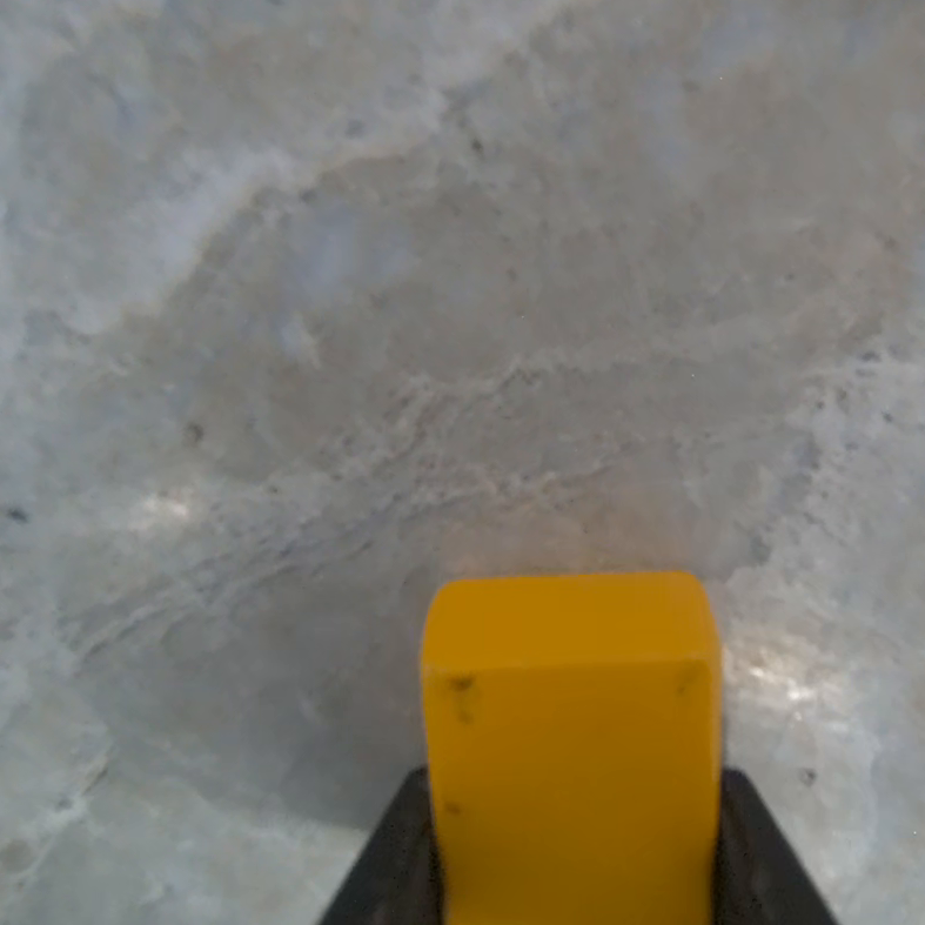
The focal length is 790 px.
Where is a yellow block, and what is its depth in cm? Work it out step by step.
Pixel: (569, 665)
Endpoints: (434, 808), (717, 808)
Size in pixels = 717 - 434 = 283 px
Actual size ≈ 2.7 cm
Distance = focal length * actual size / size in pixels = 790 * 2.7 / 283 = 7.5 cm
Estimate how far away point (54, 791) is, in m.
0.092
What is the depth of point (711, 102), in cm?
7.5
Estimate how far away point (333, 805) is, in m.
0.095
